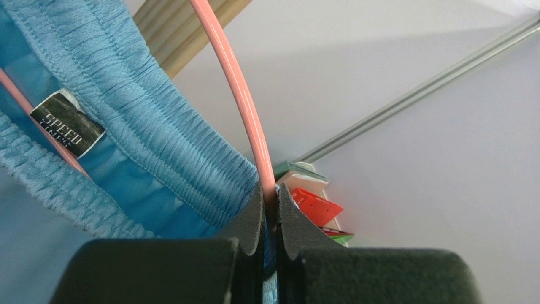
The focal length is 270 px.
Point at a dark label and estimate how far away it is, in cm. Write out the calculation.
Position in the image: (66, 123)
Edge pixels: (53, 137), (81, 111)
Size in the image = √((81 - 53)² + (137 - 111)²) = 38 px
True size ≈ 1.9 cm
Depth = focal length × true size / size in the image = 270 × 1.9 / 38 = 13.5 cm
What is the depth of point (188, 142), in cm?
14.5
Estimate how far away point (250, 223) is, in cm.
8.9
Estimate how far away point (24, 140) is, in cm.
13.4
